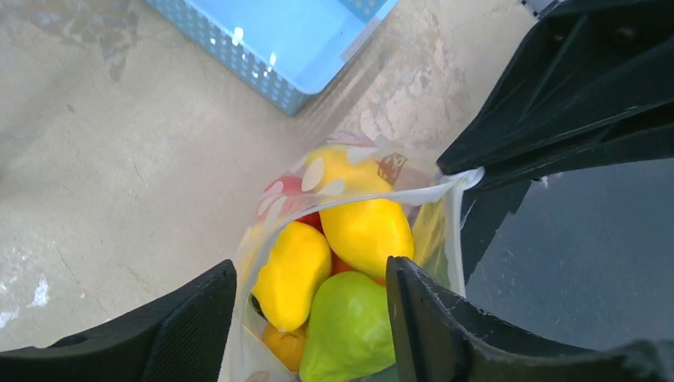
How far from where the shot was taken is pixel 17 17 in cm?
41.3

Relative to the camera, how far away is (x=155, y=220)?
1.330 ft

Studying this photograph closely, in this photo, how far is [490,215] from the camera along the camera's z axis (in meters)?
0.532

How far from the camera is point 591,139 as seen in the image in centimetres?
13.6

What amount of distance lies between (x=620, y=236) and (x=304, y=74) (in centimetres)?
55.1

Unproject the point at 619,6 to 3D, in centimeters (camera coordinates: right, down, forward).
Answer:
(9.7, -6.3, 13.2)

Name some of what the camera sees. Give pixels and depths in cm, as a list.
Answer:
- green pear (351,325): 23.5 cm
- basket (284,28): 51.0 cm

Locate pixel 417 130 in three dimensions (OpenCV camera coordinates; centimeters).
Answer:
(11.2, -8.5, 53.9)

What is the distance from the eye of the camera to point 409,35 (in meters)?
0.577

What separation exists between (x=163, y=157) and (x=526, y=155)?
15.11 inches

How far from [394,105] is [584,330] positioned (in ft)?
1.377

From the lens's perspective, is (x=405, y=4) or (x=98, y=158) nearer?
(x=98, y=158)

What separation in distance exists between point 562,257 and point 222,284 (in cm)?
57.7

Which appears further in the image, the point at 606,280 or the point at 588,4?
the point at 606,280

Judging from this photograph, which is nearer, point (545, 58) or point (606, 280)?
point (545, 58)

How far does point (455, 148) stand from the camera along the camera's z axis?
0.168 m

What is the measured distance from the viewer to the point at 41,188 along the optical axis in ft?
1.246

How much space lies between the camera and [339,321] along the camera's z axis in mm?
240
